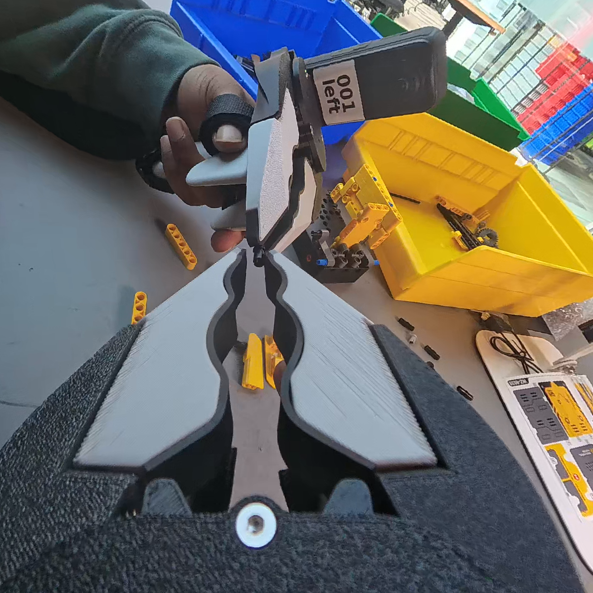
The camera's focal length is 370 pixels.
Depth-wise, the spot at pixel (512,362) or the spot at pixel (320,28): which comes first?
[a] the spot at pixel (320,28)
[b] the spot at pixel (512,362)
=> [b] the spot at pixel (512,362)
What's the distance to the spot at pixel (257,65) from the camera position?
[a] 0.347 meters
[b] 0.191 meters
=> [b] 0.191 meters
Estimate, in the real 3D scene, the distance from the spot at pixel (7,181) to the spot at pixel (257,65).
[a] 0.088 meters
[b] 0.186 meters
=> [b] 0.186 meters
